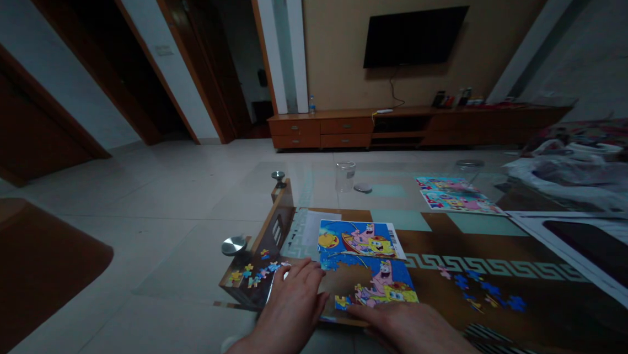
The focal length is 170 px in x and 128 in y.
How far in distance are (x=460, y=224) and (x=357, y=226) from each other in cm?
23.2

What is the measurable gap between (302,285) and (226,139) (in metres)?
2.539

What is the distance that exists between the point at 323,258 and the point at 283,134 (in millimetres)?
1544

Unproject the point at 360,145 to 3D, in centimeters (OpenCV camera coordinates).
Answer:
(44.0, -40.0, 166.2)

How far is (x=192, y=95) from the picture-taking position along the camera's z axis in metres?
1.788

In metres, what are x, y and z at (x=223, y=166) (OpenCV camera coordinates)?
(-0.886, -0.141, 1.642)

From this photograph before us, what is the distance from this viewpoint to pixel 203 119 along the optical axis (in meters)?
1.943

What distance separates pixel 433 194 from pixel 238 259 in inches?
22.40

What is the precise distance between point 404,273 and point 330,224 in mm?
172

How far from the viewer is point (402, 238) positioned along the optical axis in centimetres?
72.3

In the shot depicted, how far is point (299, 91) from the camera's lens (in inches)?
66.89

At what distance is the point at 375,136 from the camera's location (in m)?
1.604

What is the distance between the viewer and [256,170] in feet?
4.936

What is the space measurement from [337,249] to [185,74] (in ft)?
7.745

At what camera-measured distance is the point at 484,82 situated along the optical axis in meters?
1.601

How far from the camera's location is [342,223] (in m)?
0.405

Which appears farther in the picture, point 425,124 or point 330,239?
point 425,124

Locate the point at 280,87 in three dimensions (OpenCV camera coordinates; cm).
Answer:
(-33.3, -116.6, 169.5)

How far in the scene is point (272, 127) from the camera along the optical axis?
63.39 inches
